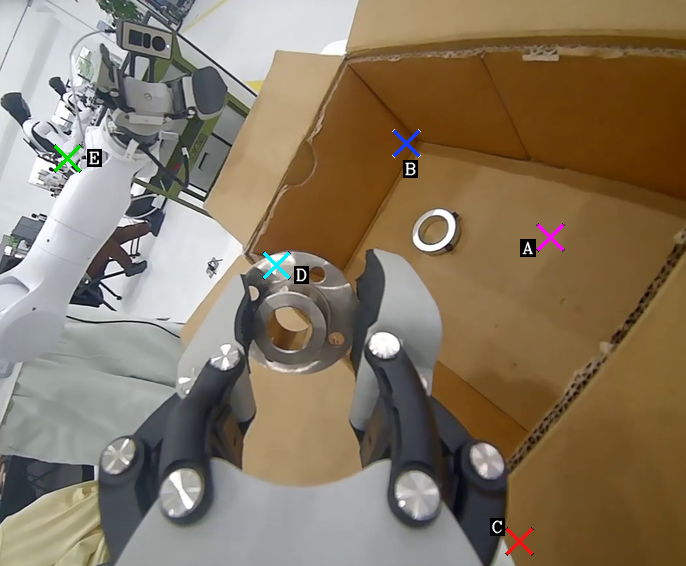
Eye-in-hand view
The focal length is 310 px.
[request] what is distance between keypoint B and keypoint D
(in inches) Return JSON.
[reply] {"answer_in": 13.6}
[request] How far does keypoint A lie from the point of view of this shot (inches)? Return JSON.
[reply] {"answer_in": 11.7}
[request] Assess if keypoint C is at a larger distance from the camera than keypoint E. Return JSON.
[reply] {"answer": false}
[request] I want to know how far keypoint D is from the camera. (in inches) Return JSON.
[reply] {"answer_in": 5.0}
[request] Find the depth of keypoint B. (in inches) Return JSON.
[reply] {"answer_in": 16.0}
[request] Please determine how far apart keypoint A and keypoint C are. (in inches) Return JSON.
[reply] {"answer_in": 10.0}
